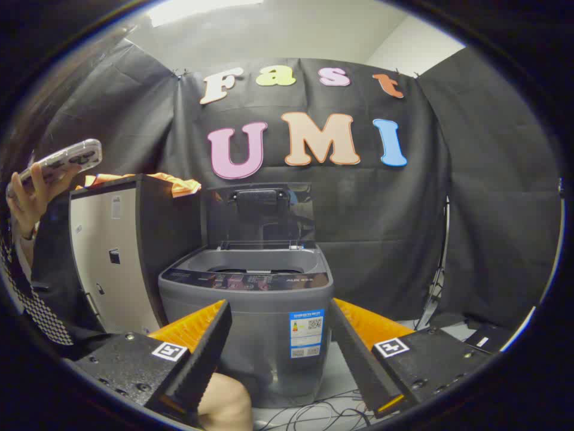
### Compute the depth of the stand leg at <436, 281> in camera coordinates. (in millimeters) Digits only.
863

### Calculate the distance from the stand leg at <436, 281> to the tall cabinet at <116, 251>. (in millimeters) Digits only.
1460

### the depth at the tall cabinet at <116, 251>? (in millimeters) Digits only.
311

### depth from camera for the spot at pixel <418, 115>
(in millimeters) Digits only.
792

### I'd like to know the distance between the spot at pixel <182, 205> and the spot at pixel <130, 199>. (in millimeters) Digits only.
214

